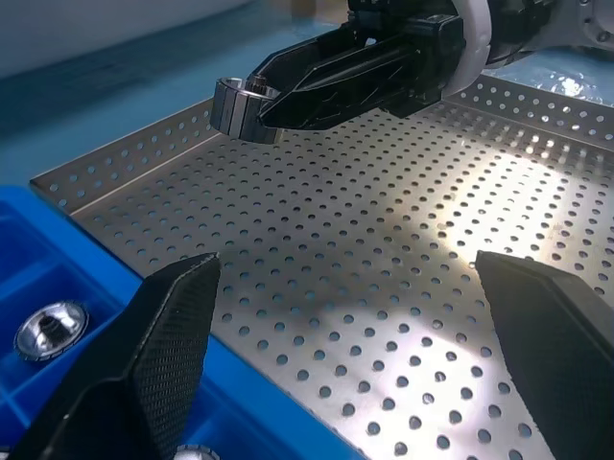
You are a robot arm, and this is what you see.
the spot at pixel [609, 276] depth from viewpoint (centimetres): 25.0
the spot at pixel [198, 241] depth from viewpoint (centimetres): 27.1
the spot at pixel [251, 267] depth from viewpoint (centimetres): 25.4
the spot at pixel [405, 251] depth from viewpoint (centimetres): 26.7
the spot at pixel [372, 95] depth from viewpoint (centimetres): 16.8
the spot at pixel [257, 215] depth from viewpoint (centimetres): 29.0
